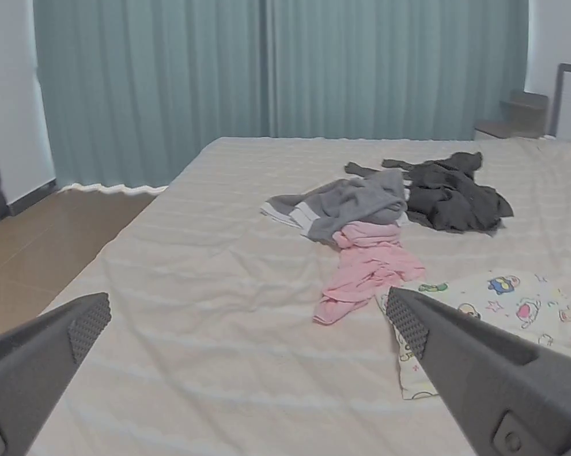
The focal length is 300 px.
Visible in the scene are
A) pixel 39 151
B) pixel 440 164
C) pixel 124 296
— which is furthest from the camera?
pixel 39 151

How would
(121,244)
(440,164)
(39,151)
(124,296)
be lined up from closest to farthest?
(124,296) → (121,244) → (440,164) → (39,151)

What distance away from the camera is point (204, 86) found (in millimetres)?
1548

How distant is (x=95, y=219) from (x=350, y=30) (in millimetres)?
1859

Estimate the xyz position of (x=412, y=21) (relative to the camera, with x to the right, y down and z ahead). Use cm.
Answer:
(77.7, -112.8, 138.3)

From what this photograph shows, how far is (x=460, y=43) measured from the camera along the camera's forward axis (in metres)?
1.448

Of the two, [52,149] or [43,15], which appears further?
[52,149]

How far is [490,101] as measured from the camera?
166.6 cm

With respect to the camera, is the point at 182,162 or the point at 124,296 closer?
the point at 124,296

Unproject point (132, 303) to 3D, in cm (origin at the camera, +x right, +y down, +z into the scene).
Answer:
(-25.5, 13.8, 47.6)

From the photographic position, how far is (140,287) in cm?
51.5

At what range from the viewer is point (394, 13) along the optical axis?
1361 mm

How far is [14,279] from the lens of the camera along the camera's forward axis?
103.8 cm

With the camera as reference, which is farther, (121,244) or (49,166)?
(49,166)

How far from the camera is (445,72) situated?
1542 millimetres

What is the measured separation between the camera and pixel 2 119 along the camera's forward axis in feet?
4.069

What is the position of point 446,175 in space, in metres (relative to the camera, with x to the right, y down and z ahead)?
(0.397, -0.110, 0.686)

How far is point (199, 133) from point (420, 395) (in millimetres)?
1703

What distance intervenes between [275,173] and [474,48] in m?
1.575

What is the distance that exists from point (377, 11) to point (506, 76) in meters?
1.009

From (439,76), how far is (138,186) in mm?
2084

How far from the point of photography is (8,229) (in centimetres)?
134.4

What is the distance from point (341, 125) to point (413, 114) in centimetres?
46.6
